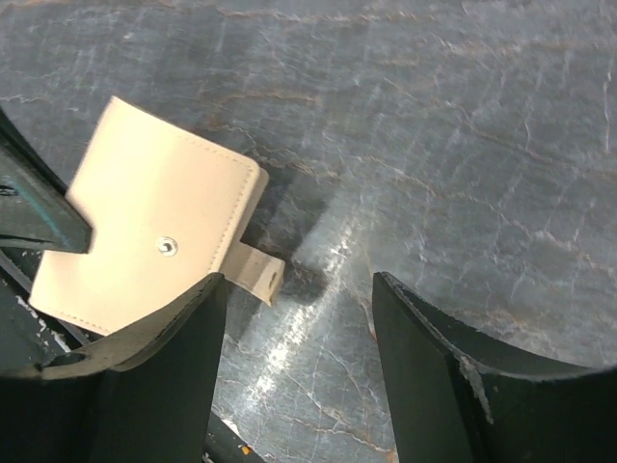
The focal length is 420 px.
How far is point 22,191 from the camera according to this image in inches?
6.73

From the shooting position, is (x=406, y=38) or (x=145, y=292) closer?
(x=145, y=292)

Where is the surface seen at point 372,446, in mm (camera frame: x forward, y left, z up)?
(189, -29, -98)

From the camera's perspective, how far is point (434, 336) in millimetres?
87

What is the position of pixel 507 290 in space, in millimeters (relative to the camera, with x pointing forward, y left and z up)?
(180, -86, -26)

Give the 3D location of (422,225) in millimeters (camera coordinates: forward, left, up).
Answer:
(197, -54, 3)

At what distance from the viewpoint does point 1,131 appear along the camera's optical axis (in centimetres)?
17.1

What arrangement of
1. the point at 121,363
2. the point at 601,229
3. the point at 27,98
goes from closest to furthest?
the point at 121,363, the point at 601,229, the point at 27,98

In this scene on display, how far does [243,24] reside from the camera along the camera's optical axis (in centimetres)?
25.4

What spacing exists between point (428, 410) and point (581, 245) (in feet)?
0.424

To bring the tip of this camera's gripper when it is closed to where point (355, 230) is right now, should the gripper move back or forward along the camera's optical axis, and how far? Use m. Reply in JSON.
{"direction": "forward", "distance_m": 0.059}

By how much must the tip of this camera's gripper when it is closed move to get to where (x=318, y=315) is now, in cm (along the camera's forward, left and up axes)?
(5.9, -0.8, -2.4)

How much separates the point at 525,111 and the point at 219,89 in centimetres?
16.9

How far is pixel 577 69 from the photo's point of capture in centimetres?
18.4

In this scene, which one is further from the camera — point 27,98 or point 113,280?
point 27,98

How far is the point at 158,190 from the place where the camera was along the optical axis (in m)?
0.174

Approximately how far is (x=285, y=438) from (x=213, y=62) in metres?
0.219

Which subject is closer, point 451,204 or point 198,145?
point 198,145

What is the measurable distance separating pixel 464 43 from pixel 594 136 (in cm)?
7.3

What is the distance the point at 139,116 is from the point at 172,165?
0.024m

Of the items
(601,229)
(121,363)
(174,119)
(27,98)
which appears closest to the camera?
(121,363)

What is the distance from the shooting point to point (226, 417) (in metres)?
0.217

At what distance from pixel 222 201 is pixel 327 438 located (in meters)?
0.122

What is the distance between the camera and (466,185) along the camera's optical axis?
19.3cm

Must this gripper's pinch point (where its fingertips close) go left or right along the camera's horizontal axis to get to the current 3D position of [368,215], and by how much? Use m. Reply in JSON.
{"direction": "right", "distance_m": 0.033}

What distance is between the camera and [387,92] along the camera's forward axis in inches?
8.42

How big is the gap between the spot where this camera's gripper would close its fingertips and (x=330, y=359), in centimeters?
7.1
